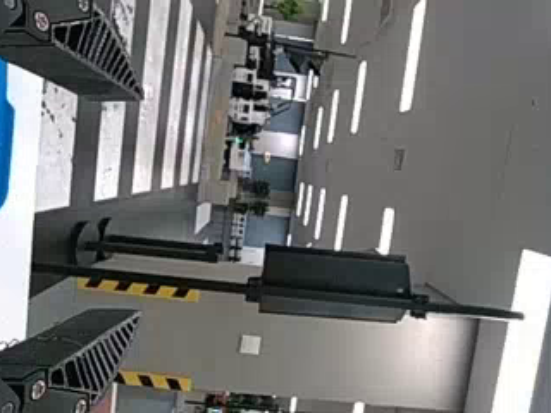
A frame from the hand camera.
Operator: How far from the camera would you say pixel column 384, row 73 is? [meters]
Robot: 5.54 m
Operator: Tell me how far it is between pixel column 317, row 326 and pixel column 222, row 384. [meters]
Robot: 0.75 m
Operator: Estimate how far from the lens pixel column 88, row 121 is. [meters]
Robot: 2.33 m
Operator: Pixel column 271, row 172 and pixel column 124, row 291: distance? [meters]
Robot: 9.66 m
Operator: Between pixel column 271, row 172 and pixel column 467, row 289, which is further from where the shot was taken?
Robot: Pixel column 271, row 172
Operator: Camera-to-pixel column 317, row 326 range? [meters]
Robot: 2.50 m
Operator: What's the depth to pixel column 222, row 384? [meters]
Robot: 2.51 m
Operator: Pixel column 124, row 291 — depth? [meters]
Robot: 2.44 m
